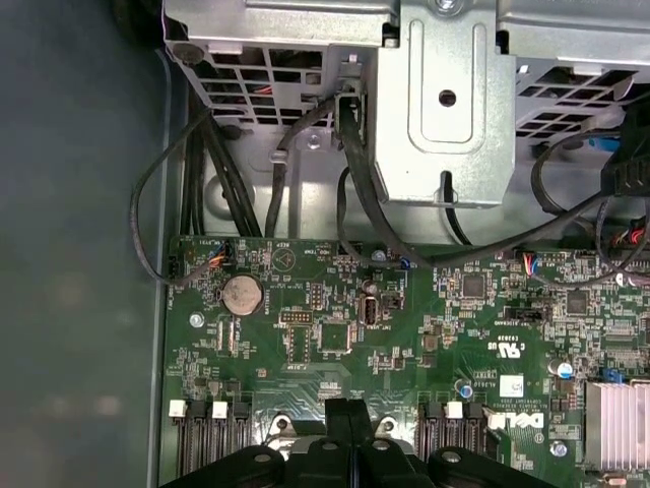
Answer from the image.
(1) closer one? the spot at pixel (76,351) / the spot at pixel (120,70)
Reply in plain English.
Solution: The spot at pixel (76,351) and the spot at pixel (120,70) differ in depth, and the closer of them is the spot at pixel (76,351).
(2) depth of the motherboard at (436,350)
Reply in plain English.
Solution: In this image, the depth of the motherboard at (436,350) is roughly 21.5 cm.
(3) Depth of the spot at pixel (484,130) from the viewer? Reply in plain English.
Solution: The depth at the spot at pixel (484,130) is 13.6 cm.
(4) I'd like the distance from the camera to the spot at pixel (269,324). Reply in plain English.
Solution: The spot at pixel (269,324) appears at a camera distance of 21.2 cm.
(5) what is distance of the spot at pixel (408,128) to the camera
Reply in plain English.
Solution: Relative to the camera, the spot at pixel (408,128) sits at a depth of 13.5 cm.
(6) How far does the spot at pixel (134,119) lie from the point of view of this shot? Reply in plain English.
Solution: The range from the camera to the spot at pixel (134,119) is 17.3 cm.
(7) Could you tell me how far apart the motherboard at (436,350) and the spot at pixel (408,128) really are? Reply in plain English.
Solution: In the real scene, the motherboard at (436,350) and the spot at pixel (408,128) are separated by 12.7 cm, point to point.
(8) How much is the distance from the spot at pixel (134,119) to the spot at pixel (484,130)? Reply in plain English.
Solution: The direct distance between the spot at pixel (134,119) and the spot at pixel (484,130) works out to 14.2 cm.
